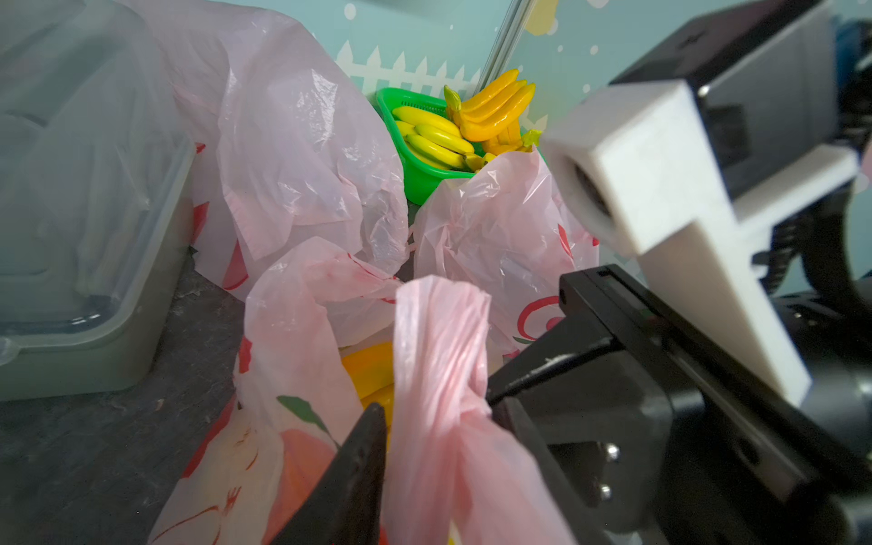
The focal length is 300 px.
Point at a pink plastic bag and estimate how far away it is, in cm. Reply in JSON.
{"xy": [479, 220], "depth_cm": 36.4}
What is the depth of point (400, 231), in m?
0.34
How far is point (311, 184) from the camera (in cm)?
23.8
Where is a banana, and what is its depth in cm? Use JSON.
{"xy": [416, 116], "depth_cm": 59.7}
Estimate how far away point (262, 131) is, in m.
0.23
